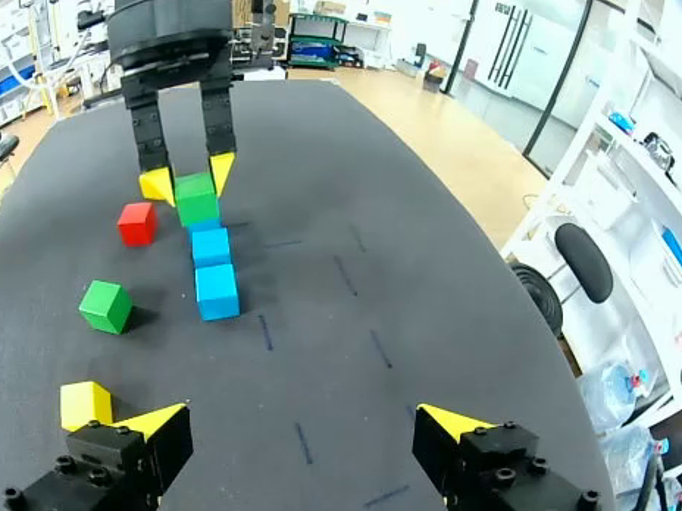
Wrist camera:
Question: Which is nearer to bumping into the bottom border of the picture: the green cube located at (106, 303) or the red cube located at (138, 222)?
Answer: the green cube

Question: After exchanging the two side halves of this picture, would the left half contain the green cube located at (106, 303)?
Answer: no

Question: Sliding the green cube located at (106, 303) toward the small matt blue cube located at (218, 295)? Push it left or right, as the camera sees it?
Answer: right

Question: Splitting the image down the middle, would the left piece hold more or less of the red cube located at (138, 222) than the right piece?
Answer: more

